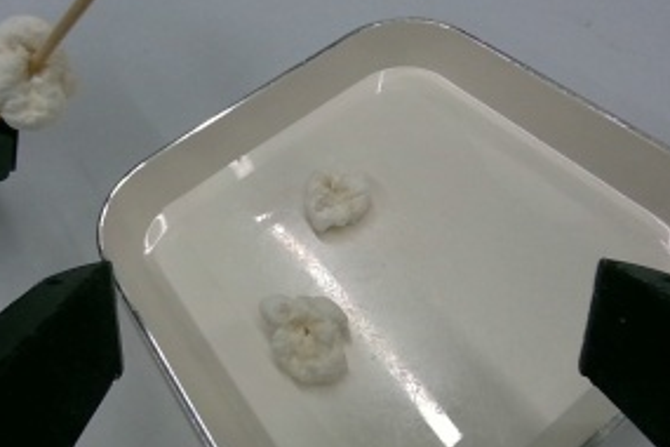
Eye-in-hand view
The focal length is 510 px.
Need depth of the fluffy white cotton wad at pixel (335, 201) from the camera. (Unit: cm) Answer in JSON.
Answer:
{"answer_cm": 16.3}
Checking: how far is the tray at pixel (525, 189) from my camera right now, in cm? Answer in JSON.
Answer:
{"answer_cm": 16.6}
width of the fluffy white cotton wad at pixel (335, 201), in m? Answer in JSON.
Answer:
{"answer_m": 0.020}
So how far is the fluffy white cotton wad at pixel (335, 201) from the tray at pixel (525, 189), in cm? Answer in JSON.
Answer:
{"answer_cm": 6.2}
